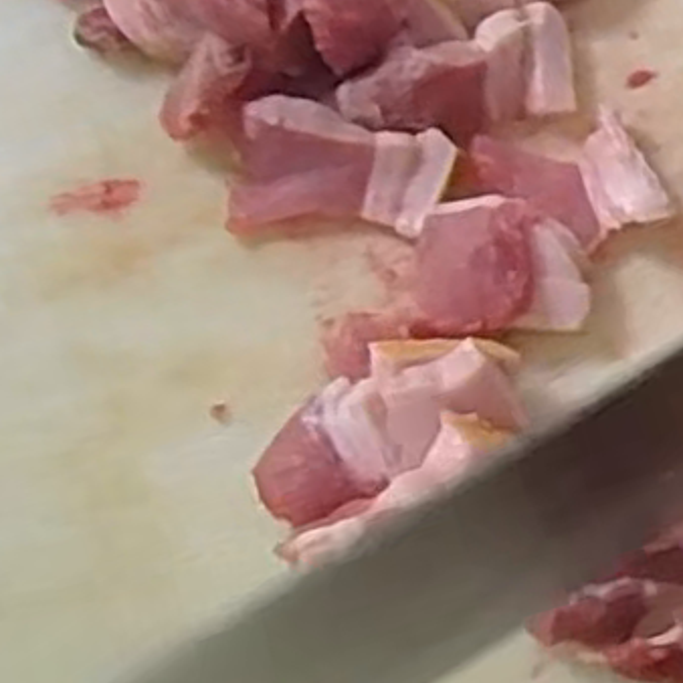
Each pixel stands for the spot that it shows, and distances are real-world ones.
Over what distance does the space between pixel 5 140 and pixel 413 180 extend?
14.5cm

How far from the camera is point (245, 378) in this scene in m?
0.430

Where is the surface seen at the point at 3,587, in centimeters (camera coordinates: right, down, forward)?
(-10.2, 7.4, 41.3)

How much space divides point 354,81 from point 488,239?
0.244ft

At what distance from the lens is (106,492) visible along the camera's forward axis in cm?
41.9

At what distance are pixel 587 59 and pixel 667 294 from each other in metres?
0.096

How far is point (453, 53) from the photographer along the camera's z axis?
1.416 feet

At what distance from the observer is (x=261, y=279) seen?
0.443 m

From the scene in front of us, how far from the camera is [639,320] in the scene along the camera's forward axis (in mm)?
421

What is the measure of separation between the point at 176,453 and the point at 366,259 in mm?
89

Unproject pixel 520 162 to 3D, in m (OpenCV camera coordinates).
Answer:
(0.062, -0.062, 0.440)

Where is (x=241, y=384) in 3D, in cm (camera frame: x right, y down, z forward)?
(-3.2, 1.4, 43.0)

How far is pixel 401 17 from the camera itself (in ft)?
1.414

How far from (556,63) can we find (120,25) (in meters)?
0.154

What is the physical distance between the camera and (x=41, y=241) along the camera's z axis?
0.452 meters

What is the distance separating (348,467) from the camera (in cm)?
39.4

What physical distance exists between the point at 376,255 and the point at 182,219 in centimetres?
6.9

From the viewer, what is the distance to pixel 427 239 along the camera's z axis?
42.4 centimetres
